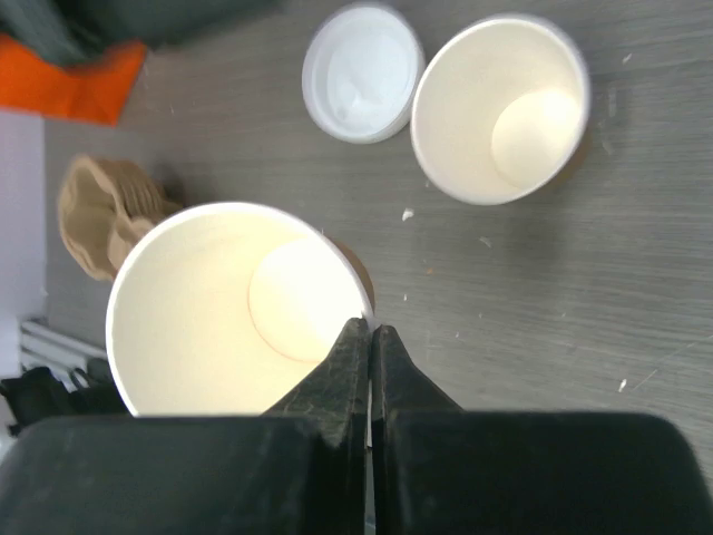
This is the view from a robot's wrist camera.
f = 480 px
[INFO] point (49,229) compared to point (156,263), nearer: Point (156,263)
[INFO] farther from viewpoint point (394,143) vs point (416,114): Point (394,143)
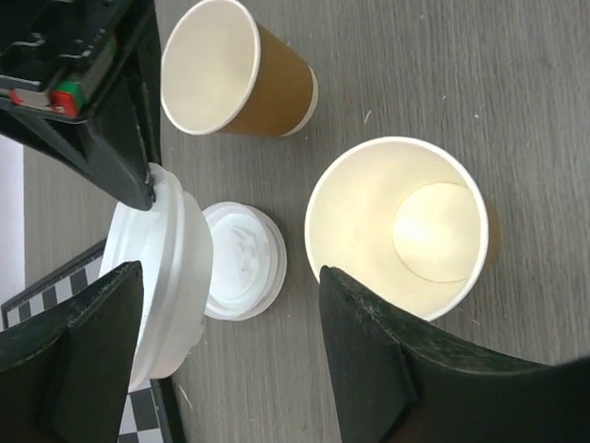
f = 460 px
[INFO] point (128,368) compared to point (227,68), nearer: Point (128,368)
[INFO] farther from viewpoint point (352,3) vs point (258,63): Point (352,3)
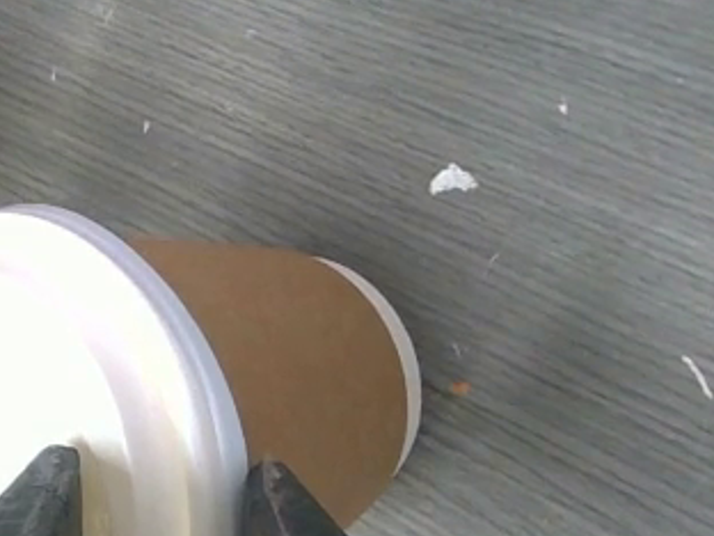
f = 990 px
[INFO] point (566,30) compared to point (51,150), nearer: Point (566,30)
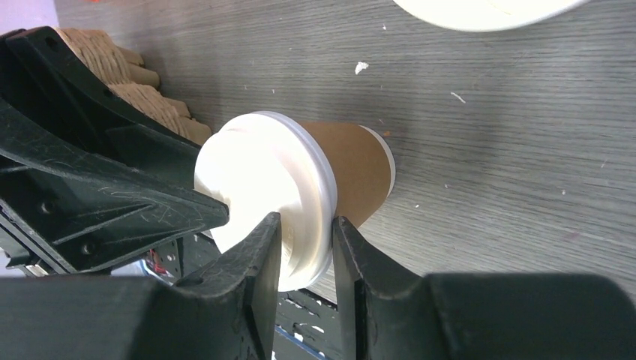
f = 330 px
[INFO] point (463,85) compared to point (571,89), nearer: Point (571,89)
